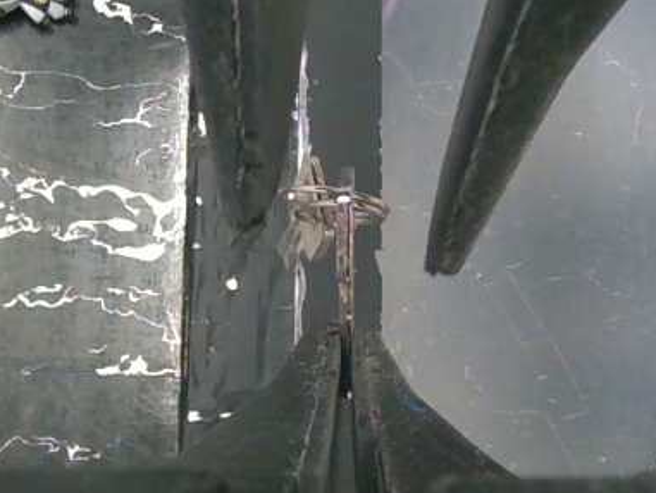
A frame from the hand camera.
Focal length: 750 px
<question>From the viewpoint of this shot, is the spot at pixel (536, 280) under 40 inches away? Write 1 for yes and 0 for no.</question>
<answer>1</answer>
<question>Estimate the distance from the camera to the spot at pixel (264, 247).</question>
<answer>Close to 17.7 inches.</answer>
<question>Is it the spot at pixel (651, 133) or the spot at pixel (279, 292) that's closer to the camera?</question>
<answer>The closer one is the spot at pixel (279, 292).</answer>
<question>Camera-to-spot at pixel (646, 255) range?</question>
<answer>Close to 21.7 inches.</answer>
<question>Not the pixel distance, the real one: how far is the spot at pixel (651, 133) from the spot at pixel (536, 280)?</question>
<answer>6.5 inches or so.</answer>
<question>How far does the camera sit from the spot at pixel (579, 255)?</question>
<answer>Close to 20.8 inches.</answer>
